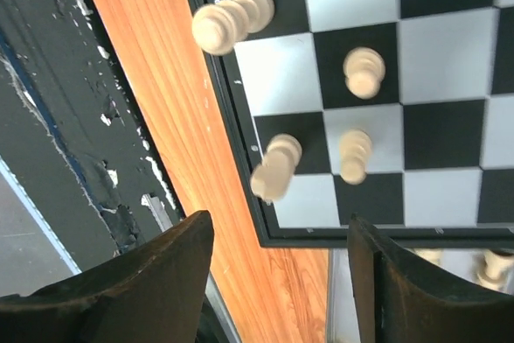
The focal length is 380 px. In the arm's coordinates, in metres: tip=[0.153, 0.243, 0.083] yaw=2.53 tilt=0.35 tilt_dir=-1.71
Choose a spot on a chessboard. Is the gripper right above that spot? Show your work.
Chessboard: at (511, 118)
Spot straight below the gripper: (288, 191)
Offset right in the image ~ 0.093 m
Offset up in the image ~ 0.027 m
Image right, in the arm's axes = (cos(yaw), sin(yaw)) = (cos(2.53), sin(2.53)) = (-0.819, 0.574)
Image up, in the arm's axes = (-sin(yaw), cos(yaw)) = (-0.574, -0.819)
Move = offset right * image right + offset up * image up = 0.093 * (-0.819, 0.574) + 0.027 * (-0.574, -0.819) = (-0.092, 0.031) m
New position = tip + move = (0.153, 0.243) + (-0.092, 0.031) = (0.061, 0.274) m
Distance to move = sqrt((-0.092)**2 + 0.031**2) = 0.097 m
Lined up (within 0.02 m)? 0.097 >= 0.02, so no
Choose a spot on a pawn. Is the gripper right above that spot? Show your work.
Pawn: at (236, 17)
Spot straight below the gripper: (288, 191)
Offset right in the image ~ -0.014 m
Offset up in the image ~ 0.073 m
Image right, in the arm's axes = (cos(yaw), sin(yaw)) = (cos(2.53), sin(2.53)) = (-0.819, 0.574)
Image up, in the arm's axes = (-sin(yaw), cos(yaw)) = (-0.574, -0.819)
Move = offset right * image right + offset up * image up = -0.014 * (-0.819, 0.574) + 0.073 * (-0.574, -0.819) = (-0.030, -0.068) m
New position = tip + move = (0.153, 0.243) + (-0.030, -0.068) = (0.123, 0.175) m
Distance to move = sqrt((-0.030)**2 + (-0.068)**2) = 0.074 m
Lined up (within 0.02 m)? 0.074 >= 0.02, so no
